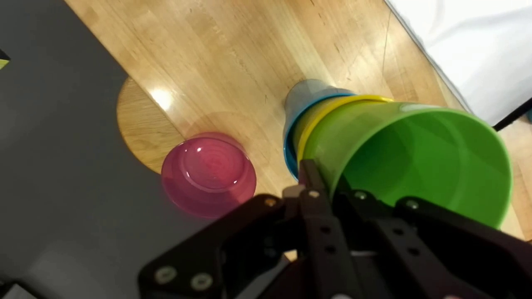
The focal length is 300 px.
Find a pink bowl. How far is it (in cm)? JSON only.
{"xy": [208, 172], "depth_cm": 43.1}
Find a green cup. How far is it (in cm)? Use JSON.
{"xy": [409, 150], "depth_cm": 21.7}
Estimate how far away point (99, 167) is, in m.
1.606
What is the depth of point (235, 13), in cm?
34.3
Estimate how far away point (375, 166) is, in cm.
23.4
